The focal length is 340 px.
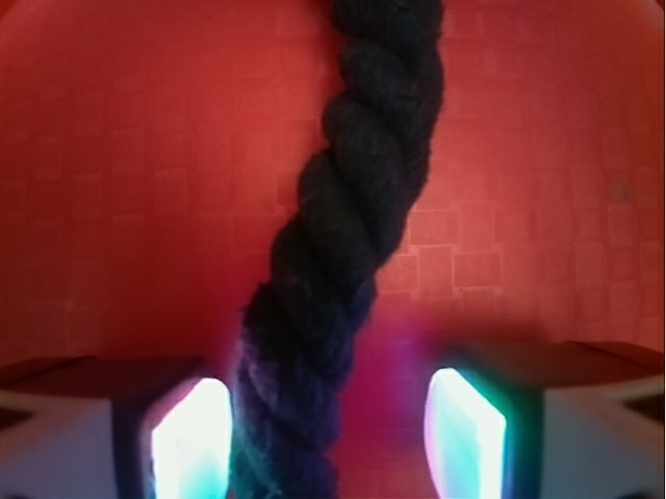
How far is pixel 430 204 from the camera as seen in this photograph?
74mm

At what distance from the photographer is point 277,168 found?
75mm

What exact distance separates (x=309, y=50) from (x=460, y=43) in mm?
34

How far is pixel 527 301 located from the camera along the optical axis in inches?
3.00

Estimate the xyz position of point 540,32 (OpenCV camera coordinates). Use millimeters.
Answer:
(54, -53, 75)

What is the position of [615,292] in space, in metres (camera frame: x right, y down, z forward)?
(0.073, 0.009, 0.078)

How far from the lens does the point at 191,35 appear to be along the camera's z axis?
73 mm

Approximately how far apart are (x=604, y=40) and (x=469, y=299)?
0.247 feet

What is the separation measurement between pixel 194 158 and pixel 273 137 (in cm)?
1.8

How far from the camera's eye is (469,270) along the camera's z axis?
0.074 meters

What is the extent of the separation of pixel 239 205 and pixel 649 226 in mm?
100

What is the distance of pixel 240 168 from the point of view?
2.93 inches

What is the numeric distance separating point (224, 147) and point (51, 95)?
0.042 m

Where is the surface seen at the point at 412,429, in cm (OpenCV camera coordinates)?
(2.2, 3.9, 7.5)

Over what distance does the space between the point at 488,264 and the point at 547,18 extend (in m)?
0.062

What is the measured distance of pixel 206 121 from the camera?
7.4 centimetres

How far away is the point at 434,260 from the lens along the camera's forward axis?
0.243 ft

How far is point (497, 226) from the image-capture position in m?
0.075
